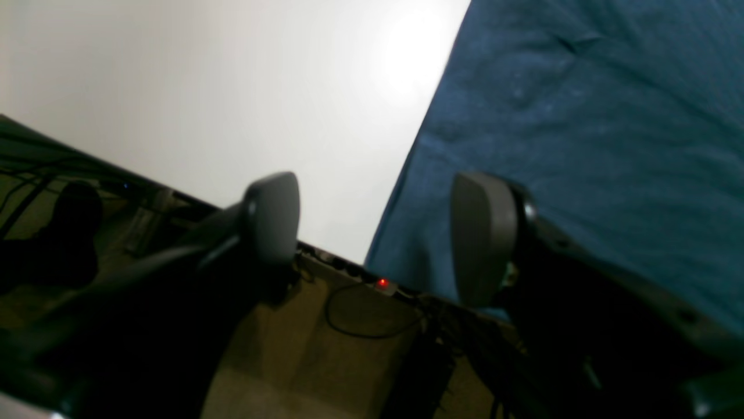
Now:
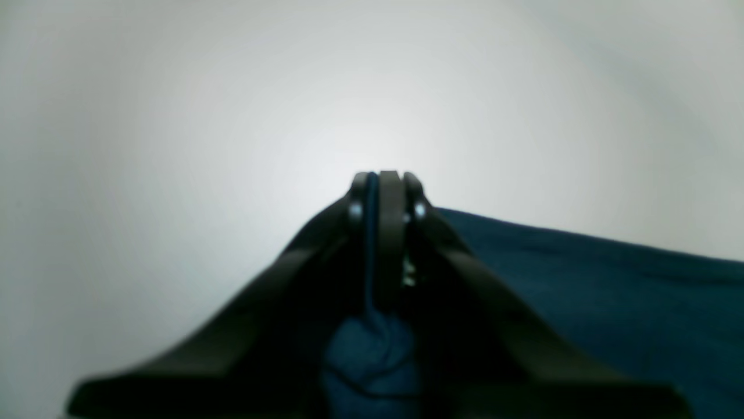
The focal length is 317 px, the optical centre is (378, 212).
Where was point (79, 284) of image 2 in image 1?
out of view
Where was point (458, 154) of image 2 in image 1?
out of view
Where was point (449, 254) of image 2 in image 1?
on the gripper
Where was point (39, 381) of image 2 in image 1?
out of view
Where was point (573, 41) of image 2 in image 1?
out of view
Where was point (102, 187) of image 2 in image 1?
out of view
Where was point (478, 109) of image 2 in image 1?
out of view
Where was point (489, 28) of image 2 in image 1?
out of view
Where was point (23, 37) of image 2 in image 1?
out of view
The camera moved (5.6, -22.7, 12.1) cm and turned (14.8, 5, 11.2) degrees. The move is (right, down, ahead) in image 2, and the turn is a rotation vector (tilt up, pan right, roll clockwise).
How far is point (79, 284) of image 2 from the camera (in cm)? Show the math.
Same point in image 1: out of view, so can't triangulate
Estimated depth ~ 13.8 cm
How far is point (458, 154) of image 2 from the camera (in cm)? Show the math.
Same point in image 1: out of view, so can't triangulate
Estimated depth ~ 16.1 cm
